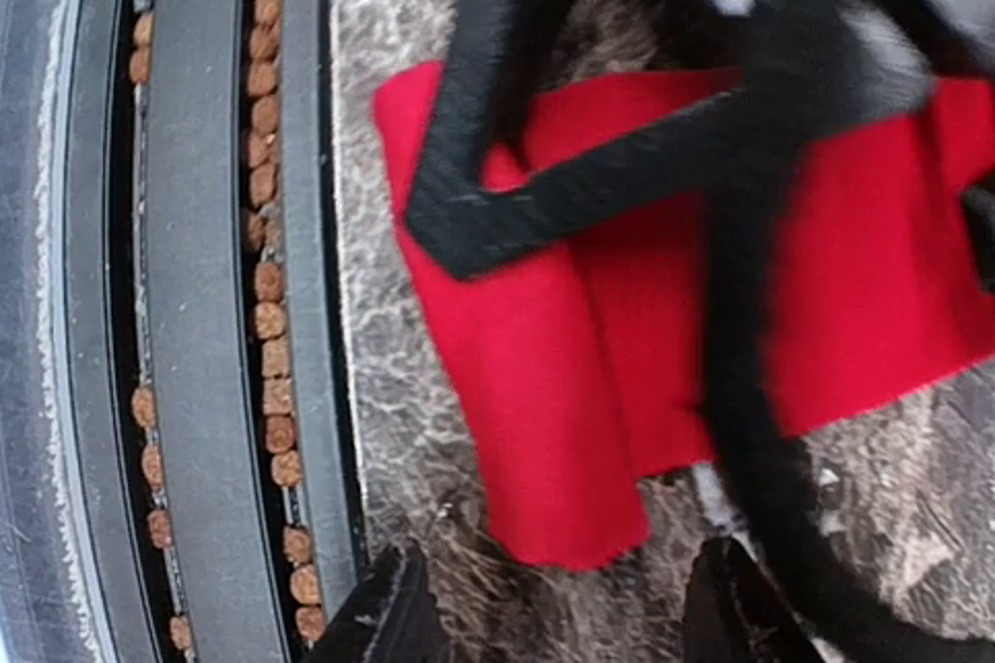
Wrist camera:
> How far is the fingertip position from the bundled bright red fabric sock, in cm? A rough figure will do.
About 4 centimeters.
